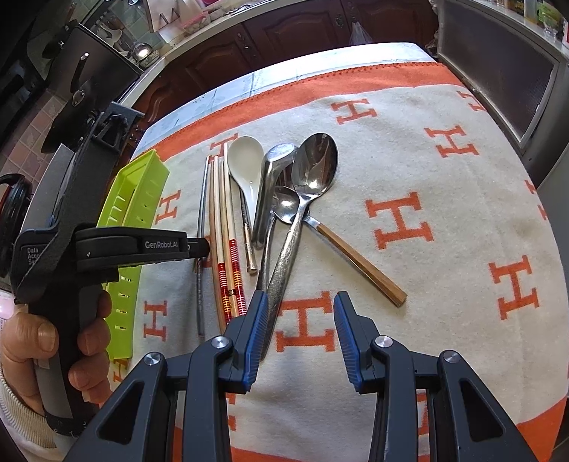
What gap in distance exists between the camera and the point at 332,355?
14.6cm

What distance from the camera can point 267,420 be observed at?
0.138 m

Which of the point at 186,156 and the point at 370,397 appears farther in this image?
the point at 186,156

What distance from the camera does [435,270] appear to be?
0.142 metres

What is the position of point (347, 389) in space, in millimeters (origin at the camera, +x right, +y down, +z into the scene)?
(43, 112, 130)

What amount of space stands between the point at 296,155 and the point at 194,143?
8.60 inches

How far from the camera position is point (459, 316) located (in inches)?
4.75

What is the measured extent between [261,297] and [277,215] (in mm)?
106

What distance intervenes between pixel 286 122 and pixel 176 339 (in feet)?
0.921

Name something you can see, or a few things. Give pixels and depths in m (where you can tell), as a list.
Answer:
- appliance (507, 71)
- metal spoon handle (285, 263): 0.187 m

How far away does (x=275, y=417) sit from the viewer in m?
0.137

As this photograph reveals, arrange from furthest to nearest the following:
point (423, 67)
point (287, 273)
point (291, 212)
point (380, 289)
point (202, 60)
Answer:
point (202, 60) → point (423, 67) → point (291, 212) → point (287, 273) → point (380, 289)

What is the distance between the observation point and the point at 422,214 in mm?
163

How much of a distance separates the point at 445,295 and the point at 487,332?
4.7 centimetres

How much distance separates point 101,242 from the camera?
8.6 cm

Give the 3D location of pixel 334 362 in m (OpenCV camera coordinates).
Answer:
(0.034, 0.094, 0.143)

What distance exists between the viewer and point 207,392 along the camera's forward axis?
5.0cm

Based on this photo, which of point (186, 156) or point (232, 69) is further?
point (232, 69)
